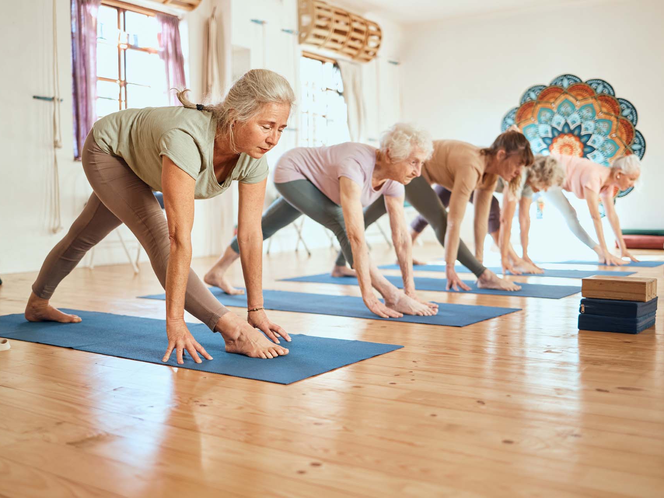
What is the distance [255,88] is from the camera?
6.60ft

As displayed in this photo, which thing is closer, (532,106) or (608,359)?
(608,359)

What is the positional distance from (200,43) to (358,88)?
2.76 metres

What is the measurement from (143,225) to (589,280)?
174 centimetres

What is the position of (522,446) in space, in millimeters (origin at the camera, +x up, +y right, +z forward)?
(-397, 383, 1334)

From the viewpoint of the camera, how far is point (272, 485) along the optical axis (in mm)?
1146

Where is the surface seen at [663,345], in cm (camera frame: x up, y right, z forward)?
(-34, 117, 235)

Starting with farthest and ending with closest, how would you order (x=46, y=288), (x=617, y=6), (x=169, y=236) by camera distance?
(x=617, y=6) > (x=46, y=288) > (x=169, y=236)

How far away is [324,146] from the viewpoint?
3443 millimetres

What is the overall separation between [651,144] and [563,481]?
8.09m

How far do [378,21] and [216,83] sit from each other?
3.65 m

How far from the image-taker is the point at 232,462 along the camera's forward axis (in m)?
1.26

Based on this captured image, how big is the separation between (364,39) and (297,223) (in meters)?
2.77

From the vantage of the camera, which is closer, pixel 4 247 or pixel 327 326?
pixel 327 326

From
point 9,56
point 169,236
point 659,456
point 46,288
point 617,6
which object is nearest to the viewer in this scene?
point 659,456

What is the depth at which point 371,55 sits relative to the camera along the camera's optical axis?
9053mm

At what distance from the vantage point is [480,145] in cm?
923

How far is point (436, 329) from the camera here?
2.70m

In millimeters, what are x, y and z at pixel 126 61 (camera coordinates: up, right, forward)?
(1771, -1941, 6214)

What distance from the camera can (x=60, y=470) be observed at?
1.22 meters

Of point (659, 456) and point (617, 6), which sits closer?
point (659, 456)

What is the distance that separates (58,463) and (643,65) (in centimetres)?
863

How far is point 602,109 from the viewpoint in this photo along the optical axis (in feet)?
27.8
